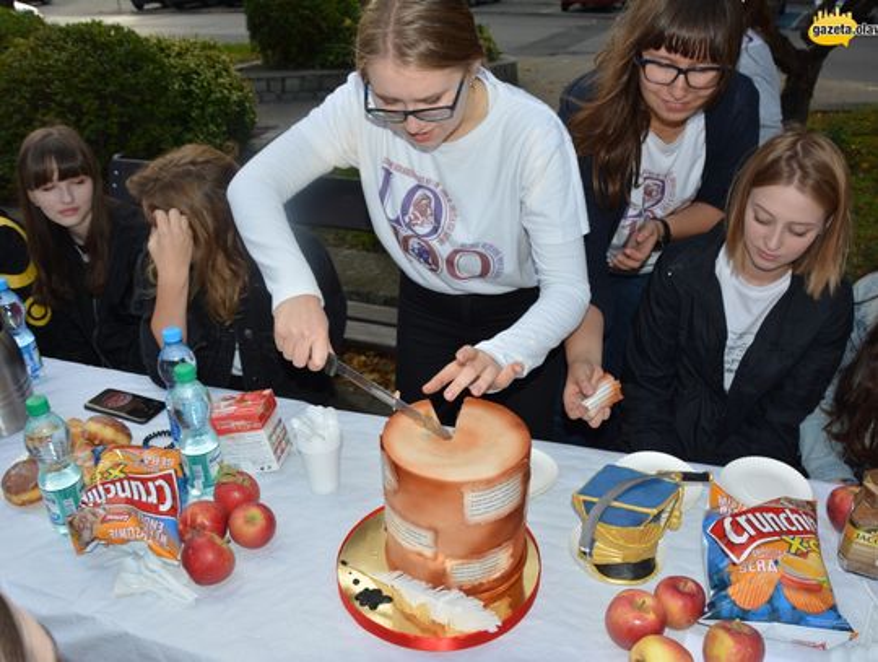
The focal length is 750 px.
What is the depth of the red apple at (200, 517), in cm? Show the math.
Edges: (179, 520), (227, 520)
Actual size ≈ 10.2 cm
Size in the image = 227 - 179 = 48 px
Distance = focal length × actual size / size in the image = 750 × 10.2 / 48 = 159.4 cm
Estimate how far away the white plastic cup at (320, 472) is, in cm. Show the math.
Edges: (320, 444), (320, 495)
Actual size ≈ 11.7 cm
Size in the image = 495 - 444 = 51 px
Distance = focal length × actual size / size in the image = 750 × 11.7 / 51 = 172.1 cm
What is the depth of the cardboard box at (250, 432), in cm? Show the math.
Edges: (253, 391), (253, 473)
Actual size ≈ 19.6 cm
Size in the image = 473 - 391 = 82 px
Distance = focal length × actual size / size in the image = 750 × 19.6 / 82 = 179.3 cm
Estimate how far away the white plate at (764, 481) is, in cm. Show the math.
Edges: (716, 484), (804, 476)
Actual size ≈ 19.2 cm
Size in the image = √((804 - 716)² + (484 - 476)²) = 88 px
Distance = focal length × actual size / size in the image = 750 × 19.2 / 88 = 163.6 cm
